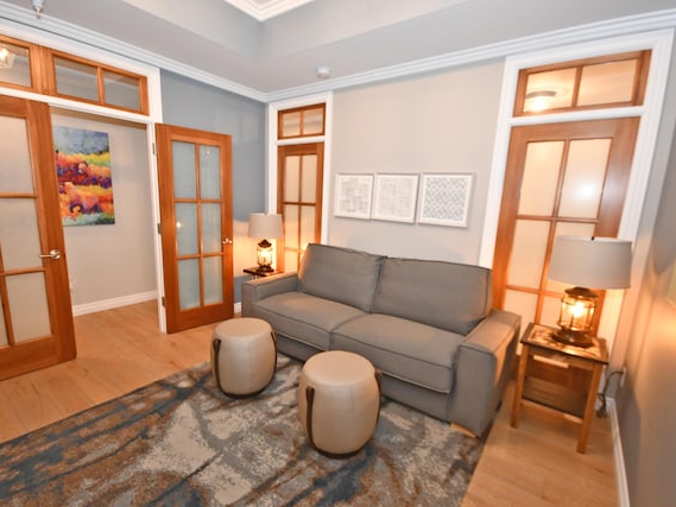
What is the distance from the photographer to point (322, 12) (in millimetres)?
2356

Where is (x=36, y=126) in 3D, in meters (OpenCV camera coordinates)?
(-2.21, -0.93, 2.21)

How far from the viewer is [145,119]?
9.08 ft

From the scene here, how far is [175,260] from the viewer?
306cm

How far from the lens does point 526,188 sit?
2433mm

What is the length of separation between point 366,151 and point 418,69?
0.80 m

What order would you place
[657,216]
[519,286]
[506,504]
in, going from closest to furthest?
[506,504]
[657,216]
[519,286]

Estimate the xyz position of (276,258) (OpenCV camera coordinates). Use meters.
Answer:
(-0.78, 0.06, 3.91)

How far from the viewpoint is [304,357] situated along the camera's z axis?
2606 millimetres

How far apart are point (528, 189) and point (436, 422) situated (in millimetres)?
1800

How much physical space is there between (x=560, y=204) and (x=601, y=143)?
1.47ft

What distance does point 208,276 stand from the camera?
342 centimetres

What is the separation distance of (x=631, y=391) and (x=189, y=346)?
3246mm

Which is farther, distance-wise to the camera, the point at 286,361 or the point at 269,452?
the point at 286,361

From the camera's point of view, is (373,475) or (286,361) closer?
(373,475)

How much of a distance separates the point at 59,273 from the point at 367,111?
3.02 m

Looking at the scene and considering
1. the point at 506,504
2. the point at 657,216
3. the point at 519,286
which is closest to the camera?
the point at 506,504

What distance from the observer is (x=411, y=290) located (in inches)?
99.9

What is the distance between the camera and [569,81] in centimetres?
226

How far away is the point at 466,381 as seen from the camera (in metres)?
1.91

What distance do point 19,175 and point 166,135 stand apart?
3.65ft

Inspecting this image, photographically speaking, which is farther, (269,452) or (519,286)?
(519,286)

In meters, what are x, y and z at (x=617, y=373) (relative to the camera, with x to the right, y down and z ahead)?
(1.89, 0.81, 2.22)
